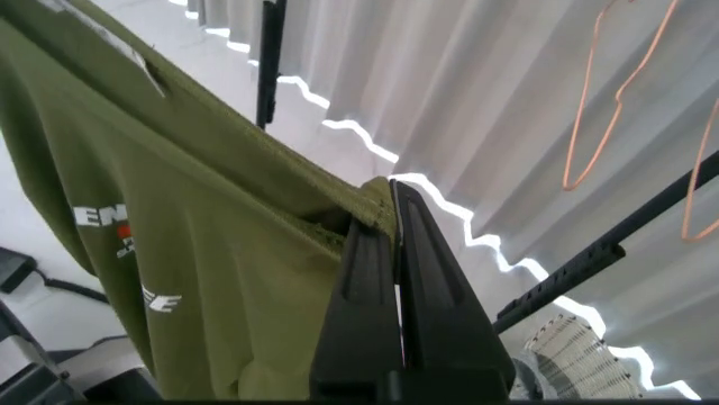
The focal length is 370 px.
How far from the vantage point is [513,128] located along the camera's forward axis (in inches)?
47.46

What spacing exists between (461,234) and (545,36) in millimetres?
759

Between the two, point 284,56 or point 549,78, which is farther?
point 284,56

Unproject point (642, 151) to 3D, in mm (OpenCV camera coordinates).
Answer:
(775, -140, 973)

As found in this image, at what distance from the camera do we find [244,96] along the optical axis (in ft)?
5.414

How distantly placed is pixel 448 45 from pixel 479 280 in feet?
2.760

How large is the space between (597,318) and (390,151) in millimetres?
1036

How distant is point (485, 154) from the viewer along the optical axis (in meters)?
1.318

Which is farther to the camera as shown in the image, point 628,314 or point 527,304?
point 628,314

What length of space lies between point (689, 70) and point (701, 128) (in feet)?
0.470

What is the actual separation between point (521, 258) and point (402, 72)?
84.1cm

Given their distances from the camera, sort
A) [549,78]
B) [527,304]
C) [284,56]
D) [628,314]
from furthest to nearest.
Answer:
[284,56] > [628,314] > [549,78] > [527,304]

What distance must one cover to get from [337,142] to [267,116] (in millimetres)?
751

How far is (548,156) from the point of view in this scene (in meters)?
1.145

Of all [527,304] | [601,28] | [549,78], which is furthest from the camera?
[549,78]

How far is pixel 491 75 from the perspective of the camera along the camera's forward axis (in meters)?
1.173

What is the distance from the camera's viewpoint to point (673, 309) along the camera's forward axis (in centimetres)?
111.0

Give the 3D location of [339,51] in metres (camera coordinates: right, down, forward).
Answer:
(-0.071, -0.622, 1.486)

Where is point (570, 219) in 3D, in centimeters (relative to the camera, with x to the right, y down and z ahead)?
(71.0, 5.6, 120.0)

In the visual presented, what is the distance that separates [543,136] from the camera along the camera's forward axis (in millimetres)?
1143

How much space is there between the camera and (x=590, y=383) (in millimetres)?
817

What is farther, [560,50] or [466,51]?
[466,51]

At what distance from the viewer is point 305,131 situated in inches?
63.70
